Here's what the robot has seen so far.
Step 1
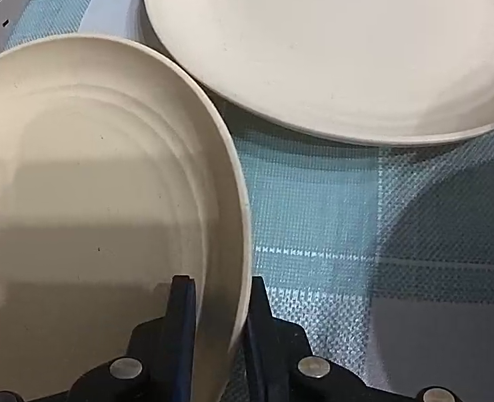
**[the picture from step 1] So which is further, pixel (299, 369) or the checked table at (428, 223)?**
The checked table at (428, 223)

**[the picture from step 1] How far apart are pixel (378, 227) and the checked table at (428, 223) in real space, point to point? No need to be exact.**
About 2 cm

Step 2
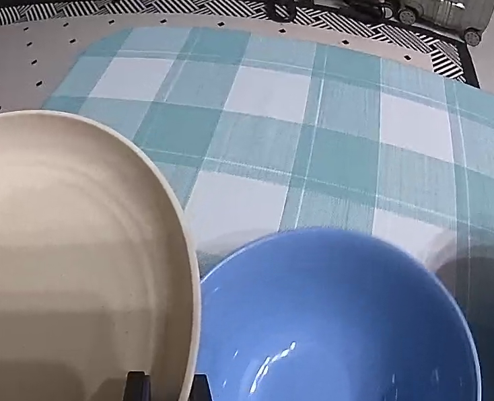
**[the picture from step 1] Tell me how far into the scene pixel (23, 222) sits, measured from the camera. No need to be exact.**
About 15 cm

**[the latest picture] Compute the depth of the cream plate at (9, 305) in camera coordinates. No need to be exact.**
About 15 cm

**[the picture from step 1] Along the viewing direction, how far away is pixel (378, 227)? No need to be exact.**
About 13 cm

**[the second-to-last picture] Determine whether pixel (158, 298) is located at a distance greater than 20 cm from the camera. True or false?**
False

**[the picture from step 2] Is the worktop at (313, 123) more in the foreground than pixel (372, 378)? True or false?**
False

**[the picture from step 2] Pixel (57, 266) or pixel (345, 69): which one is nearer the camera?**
Pixel (57, 266)

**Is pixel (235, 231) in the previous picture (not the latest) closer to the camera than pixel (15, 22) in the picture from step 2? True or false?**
True

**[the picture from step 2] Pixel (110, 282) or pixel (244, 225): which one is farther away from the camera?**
Pixel (244, 225)

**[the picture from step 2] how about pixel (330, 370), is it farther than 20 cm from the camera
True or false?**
True

